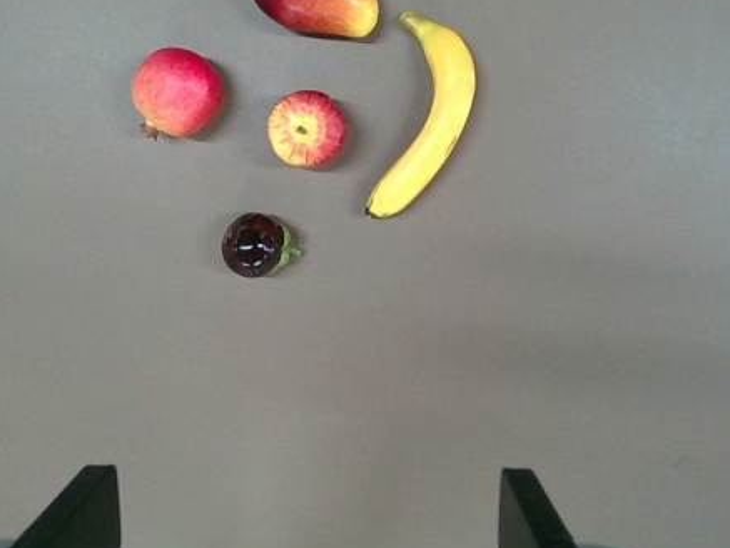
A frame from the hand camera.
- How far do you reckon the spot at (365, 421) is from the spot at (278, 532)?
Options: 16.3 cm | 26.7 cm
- 16.3 cm
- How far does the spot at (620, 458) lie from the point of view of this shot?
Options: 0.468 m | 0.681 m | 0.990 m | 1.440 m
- 0.681 m
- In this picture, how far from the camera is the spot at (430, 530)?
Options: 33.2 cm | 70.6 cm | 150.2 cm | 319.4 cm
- 70.6 cm
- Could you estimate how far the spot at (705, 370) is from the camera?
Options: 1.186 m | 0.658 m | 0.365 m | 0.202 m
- 0.658 m
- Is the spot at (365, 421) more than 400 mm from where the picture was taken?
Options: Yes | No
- Yes
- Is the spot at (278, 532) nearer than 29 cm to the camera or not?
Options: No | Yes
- No
